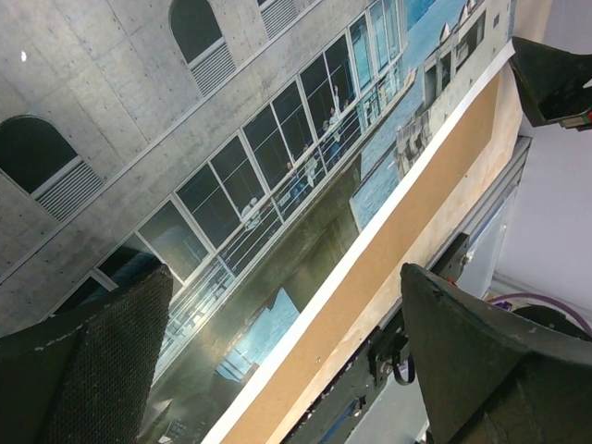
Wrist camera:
- Report the depth difference of the surface at x=369, y=302 with respect to the surface at x=379, y=205.
- Approximately 57 millimeters
- Is the surface at x=185, y=308 further away from the camera than the surface at x=13, y=300?
- Yes
- Which is more close to camera, the surface at x=366, y=424 or the surface at x=35, y=46?
- The surface at x=35, y=46
- What is the direct line distance between the surface at x=35, y=46 and the surface at x=379, y=205?
- Approximately 217 millimeters
- Give me the depth of the surface at x=140, y=99.
- Approximately 119 millimeters
- Let me check the distance from the surface at x=140, y=99 to the surface at x=185, y=308.
- Approximately 89 millimeters
